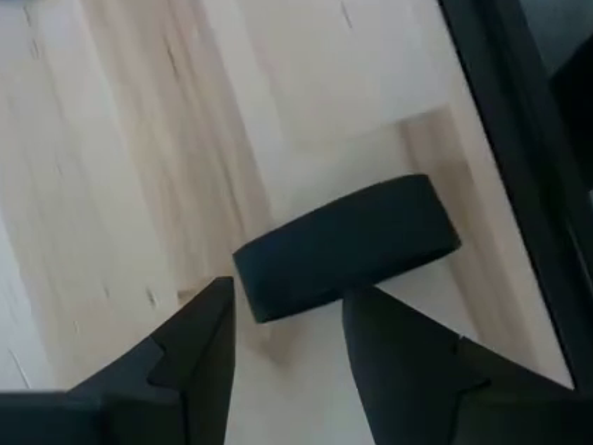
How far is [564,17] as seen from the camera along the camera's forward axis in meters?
0.131

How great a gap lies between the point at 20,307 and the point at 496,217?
13.9cm

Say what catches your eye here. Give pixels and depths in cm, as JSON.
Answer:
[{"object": "dark stubby block", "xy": [344, 247], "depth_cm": 11.6}]

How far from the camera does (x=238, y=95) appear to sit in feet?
0.421

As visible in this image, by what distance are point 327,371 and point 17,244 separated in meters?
0.098

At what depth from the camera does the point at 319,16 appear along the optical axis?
12.9 cm

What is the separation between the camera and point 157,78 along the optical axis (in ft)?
0.418

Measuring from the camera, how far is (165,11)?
12.7 centimetres

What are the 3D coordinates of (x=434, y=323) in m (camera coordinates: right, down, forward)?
(0.024, 0.018, 0.083)

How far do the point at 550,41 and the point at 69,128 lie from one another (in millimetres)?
137

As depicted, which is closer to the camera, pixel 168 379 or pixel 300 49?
pixel 168 379

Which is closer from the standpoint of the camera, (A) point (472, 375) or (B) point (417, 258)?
(A) point (472, 375)

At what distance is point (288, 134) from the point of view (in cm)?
12.9

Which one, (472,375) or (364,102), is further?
(364,102)

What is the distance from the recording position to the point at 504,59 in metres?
0.129

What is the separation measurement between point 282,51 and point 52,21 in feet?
0.225

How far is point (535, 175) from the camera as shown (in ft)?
0.428

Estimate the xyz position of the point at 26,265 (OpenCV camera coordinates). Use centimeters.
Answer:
(-8.0, 1.3, 12.7)
